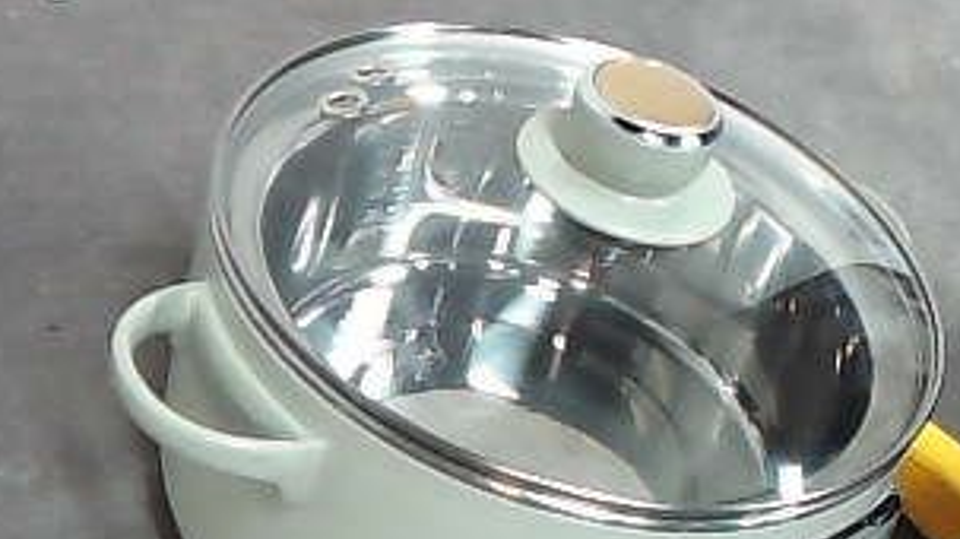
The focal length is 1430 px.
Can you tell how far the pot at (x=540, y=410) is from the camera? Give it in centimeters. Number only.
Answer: 57.6
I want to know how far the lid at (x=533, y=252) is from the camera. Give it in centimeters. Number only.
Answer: 53.0
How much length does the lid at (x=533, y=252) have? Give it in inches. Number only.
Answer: 9.2
